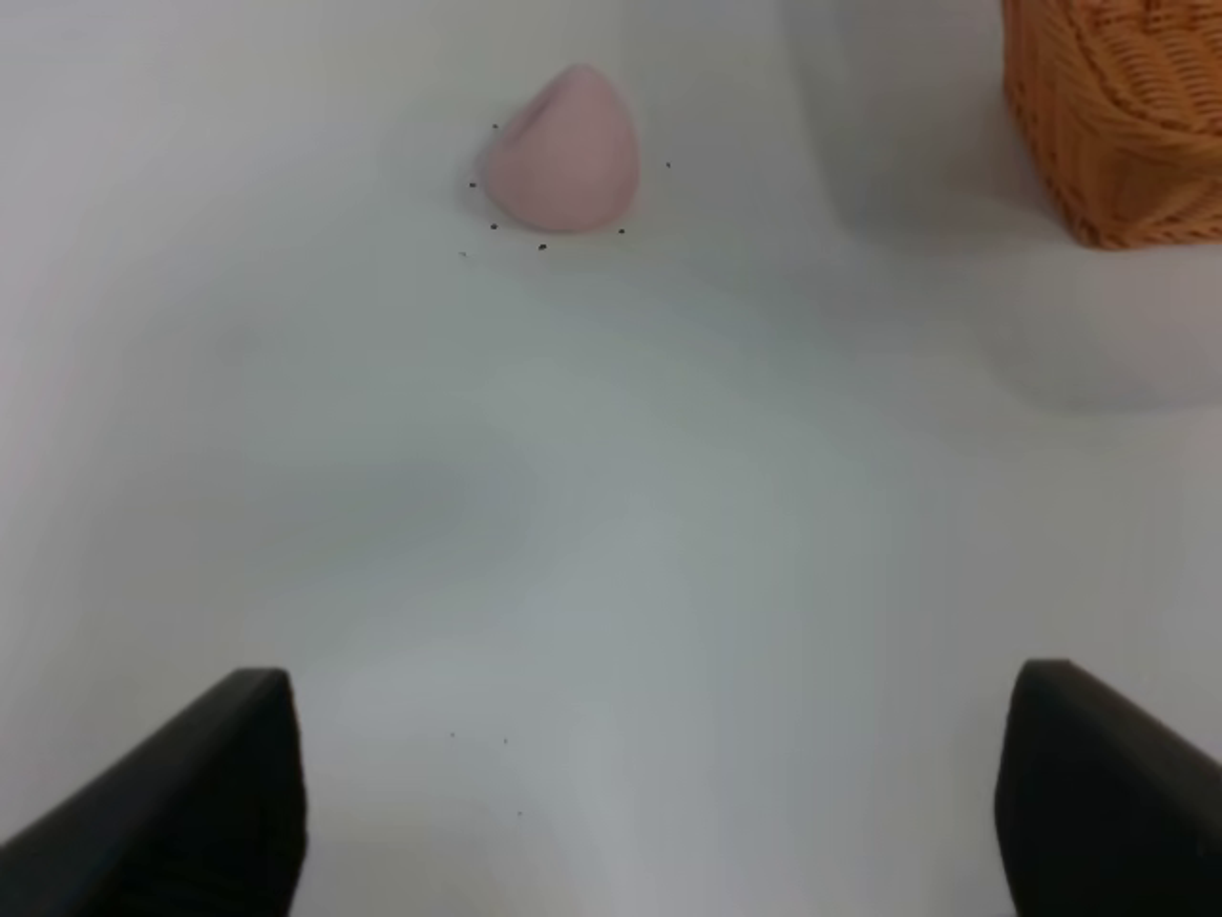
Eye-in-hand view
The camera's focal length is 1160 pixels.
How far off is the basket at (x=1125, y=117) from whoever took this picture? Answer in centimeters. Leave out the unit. 38.6
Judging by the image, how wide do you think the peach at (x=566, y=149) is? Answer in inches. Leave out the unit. 2.5
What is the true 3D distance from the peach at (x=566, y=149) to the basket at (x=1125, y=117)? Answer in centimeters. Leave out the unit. 19.9
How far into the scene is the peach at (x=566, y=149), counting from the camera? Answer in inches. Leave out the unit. 17.9
